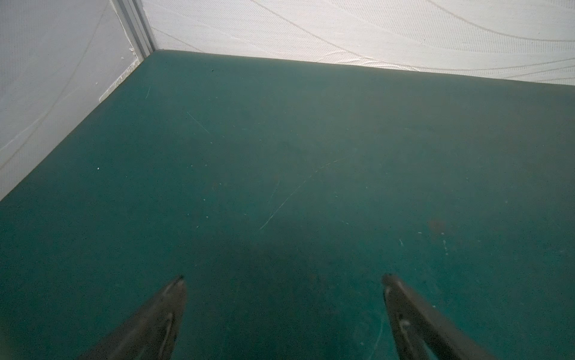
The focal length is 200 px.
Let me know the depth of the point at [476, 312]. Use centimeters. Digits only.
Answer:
14.8
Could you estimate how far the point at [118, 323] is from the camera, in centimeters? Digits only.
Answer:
13.7
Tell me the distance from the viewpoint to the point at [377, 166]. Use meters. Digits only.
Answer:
0.227
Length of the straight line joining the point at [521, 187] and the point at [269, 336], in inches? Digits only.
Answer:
11.5
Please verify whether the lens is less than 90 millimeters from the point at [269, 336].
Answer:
No
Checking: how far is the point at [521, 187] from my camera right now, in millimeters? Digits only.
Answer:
218
